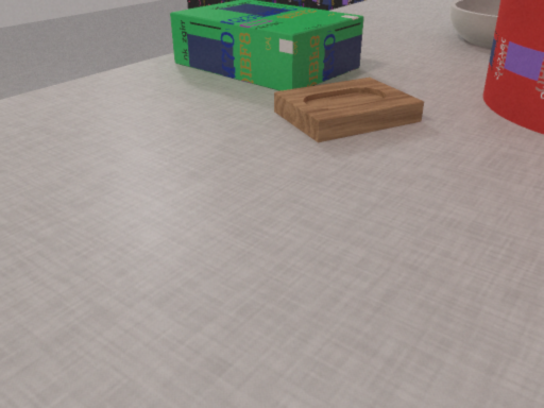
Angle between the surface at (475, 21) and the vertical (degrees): 8
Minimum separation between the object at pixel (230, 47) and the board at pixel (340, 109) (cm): 2.3
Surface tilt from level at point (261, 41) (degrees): 90
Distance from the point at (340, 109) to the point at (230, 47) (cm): 11.7
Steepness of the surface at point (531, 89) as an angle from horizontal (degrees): 89
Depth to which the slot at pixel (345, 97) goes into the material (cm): 0.3
